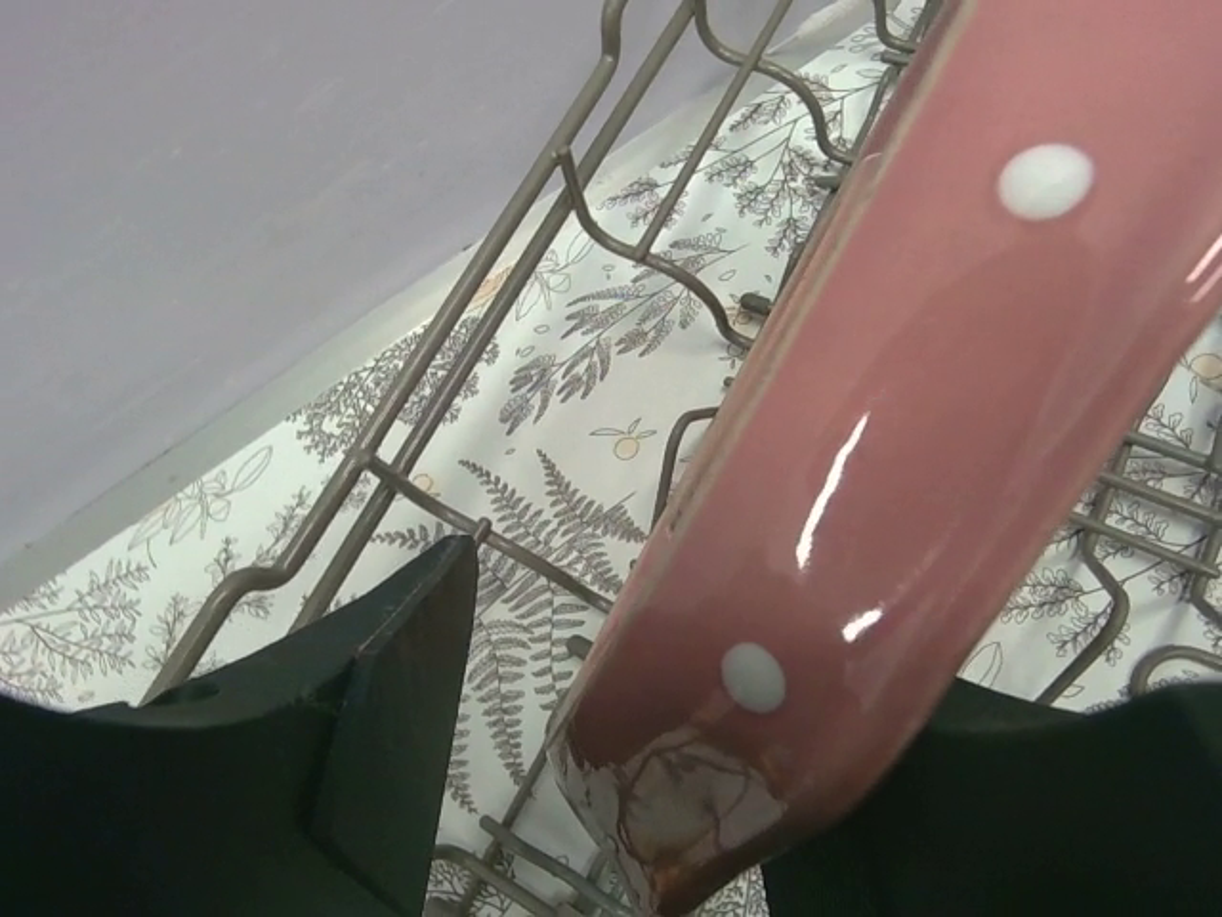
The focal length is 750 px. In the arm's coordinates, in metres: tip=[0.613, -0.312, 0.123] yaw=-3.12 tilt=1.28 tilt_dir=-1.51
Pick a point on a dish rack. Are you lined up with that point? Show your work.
Dish rack: pixel (1089, 526)
Spot straight below the gripper: (636, 637)
Gap right in the picture: about 0.137 m
Gap up in the picture: about 0.028 m
Picture right, in the arm's axes = (cos(yaw), sin(yaw)) = (cos(-3.12), sin(-3.12)) = (-1.000, -0.022)
Picture up, in the arm's axes = (-sin(yaw), cos(yaw)) = (0.022, -1.000)
Move = gap right * picture right + gap up * picture up = 0.137 * (-1.000, -0.022) + 0.028 * (0.022, -1.000) = (-0.136, -0.031) m
New position = tip + move = (0.613, -0.312) + (-0.136, -0.031) = (0.477, -0.343) m
Length of the move = sqrt((-0.136)^2 + (-0.031)^2) = 0.139 m
Lined up (within 0.02 m)? 0.139 >= 0.02, so no
